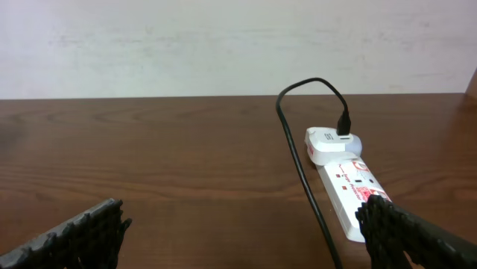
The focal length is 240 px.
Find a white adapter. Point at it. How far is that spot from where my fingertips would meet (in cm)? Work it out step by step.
Where the fingertips would meet: at (235, 222), depth ≈ 9.5 cm
White adapter: at (350, 182), depth ≈ 30.5 cm
Forward = object depth - fingertip depth = 30.5 - 9.5 = 21.0 cm
Right of the fingertips ≈ 14.5 cm
Down from the fingertips ≈ 2.8 cm
Straight-line distance = sqrt(forward^2 + right^2 + down^2) = sqrt(21.0^2 + 14.5^2 + 2.8^2) = 25.7 cm
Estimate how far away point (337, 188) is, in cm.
30.0
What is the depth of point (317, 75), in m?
0.583
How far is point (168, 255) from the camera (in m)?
0.258
